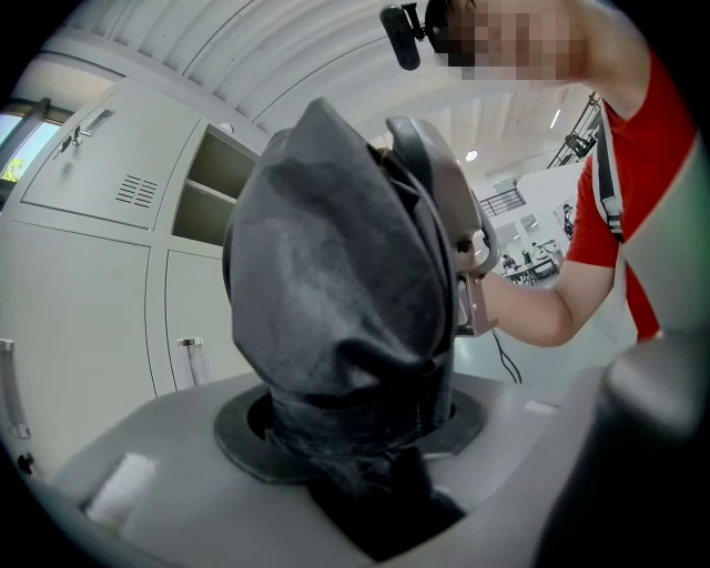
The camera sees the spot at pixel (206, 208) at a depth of 14.1 inches.
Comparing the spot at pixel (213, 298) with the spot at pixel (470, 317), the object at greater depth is the spot at pixel (213, 298).
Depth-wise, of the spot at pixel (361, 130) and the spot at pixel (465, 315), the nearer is the spot at pixel (465, 315).
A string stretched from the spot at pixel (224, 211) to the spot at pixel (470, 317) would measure 24.1 inches.
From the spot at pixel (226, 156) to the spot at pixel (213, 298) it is 20.8 inches.
